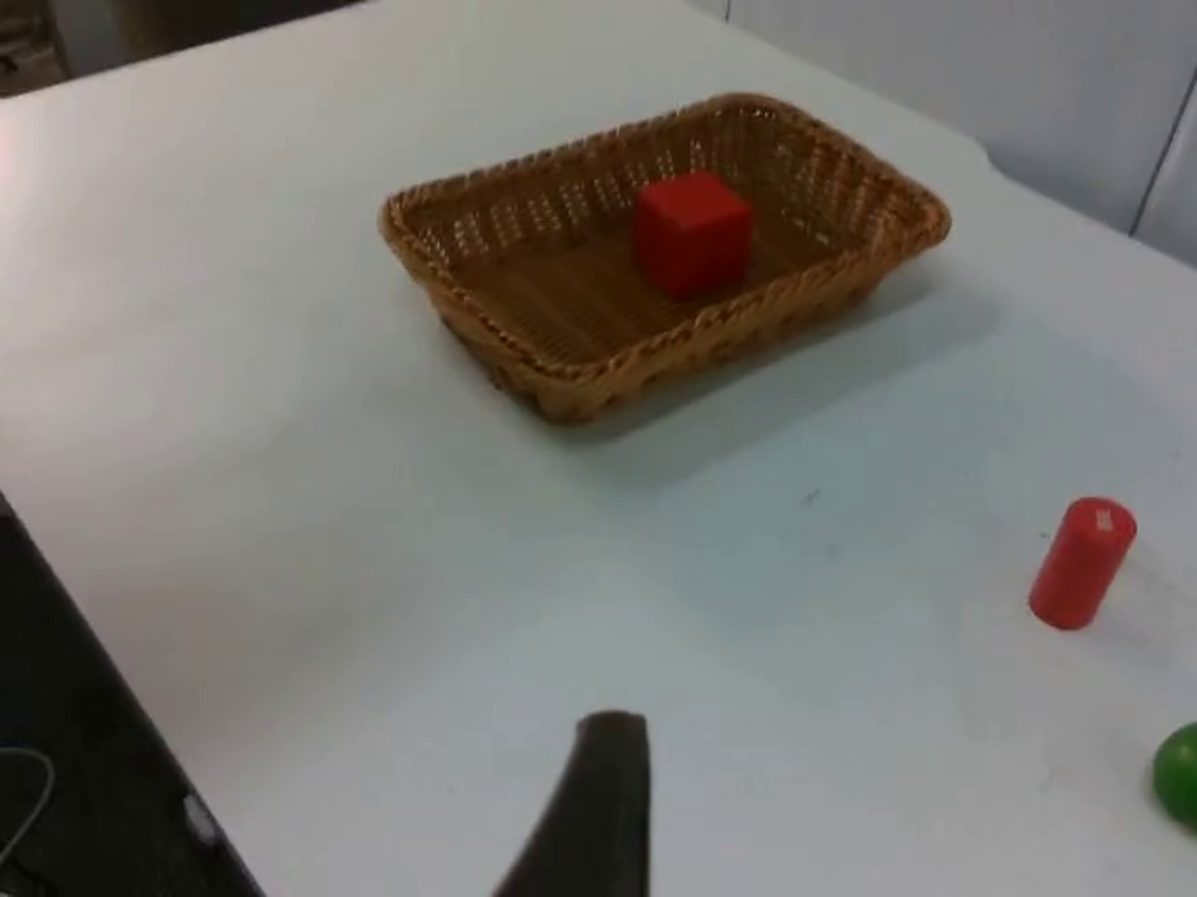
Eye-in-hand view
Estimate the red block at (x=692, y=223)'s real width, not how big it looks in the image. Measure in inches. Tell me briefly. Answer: The estimated width of the red block at (x=692, y=223) is 2.6 inches.
